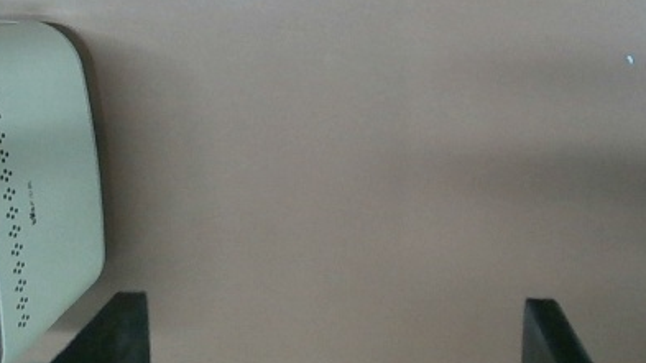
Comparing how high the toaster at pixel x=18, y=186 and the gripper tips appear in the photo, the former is higher.
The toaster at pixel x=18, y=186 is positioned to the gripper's left.
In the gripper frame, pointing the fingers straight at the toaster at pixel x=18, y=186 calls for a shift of 9.3 inches left and 1.0 inches down.
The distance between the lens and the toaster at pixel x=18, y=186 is 17.1 inches.
